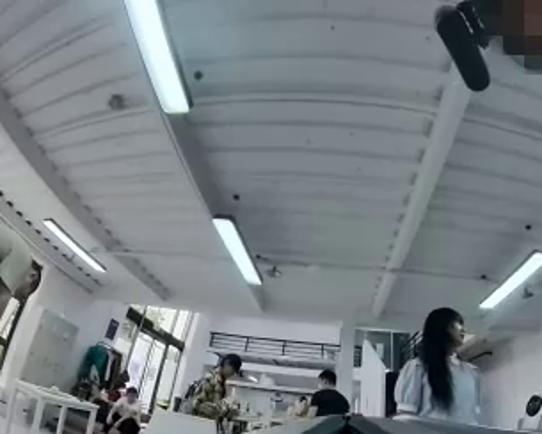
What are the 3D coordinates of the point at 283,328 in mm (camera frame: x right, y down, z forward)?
(168, 1994, 4613)

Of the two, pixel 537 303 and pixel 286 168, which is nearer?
pixel 286 168

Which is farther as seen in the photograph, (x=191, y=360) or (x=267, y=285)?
(x=191, y=360)

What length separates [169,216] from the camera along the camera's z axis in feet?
10.775

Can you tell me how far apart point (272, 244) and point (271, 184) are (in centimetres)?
94.4

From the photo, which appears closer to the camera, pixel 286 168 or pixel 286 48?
pixel 286 48

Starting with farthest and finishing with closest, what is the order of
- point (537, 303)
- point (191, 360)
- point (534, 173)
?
point (191, 360), point (537, 303), point (534, 173)

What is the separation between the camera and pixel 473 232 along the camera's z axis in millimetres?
2319

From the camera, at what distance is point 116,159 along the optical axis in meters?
2.744

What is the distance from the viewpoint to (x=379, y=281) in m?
3.430

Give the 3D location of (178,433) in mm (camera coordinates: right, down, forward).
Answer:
(-218, 421, 444)

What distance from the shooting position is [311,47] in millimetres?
1653

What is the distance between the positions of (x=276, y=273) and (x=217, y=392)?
4.758ft

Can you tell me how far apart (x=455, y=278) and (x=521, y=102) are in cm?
231.1

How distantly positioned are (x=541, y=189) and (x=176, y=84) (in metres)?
2.951

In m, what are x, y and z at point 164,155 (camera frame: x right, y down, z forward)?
(-0.993, -0.586, 2.600)

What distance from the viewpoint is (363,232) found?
277.5 cm

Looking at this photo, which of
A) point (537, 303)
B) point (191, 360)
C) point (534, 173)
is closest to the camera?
point (534, 173)

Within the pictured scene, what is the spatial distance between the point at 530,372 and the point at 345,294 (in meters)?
3.952

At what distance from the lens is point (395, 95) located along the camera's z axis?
5.601 feet

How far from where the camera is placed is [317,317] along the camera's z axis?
4.275 m

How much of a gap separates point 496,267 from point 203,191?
349.8 centimetres

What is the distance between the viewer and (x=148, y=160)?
2688 mm
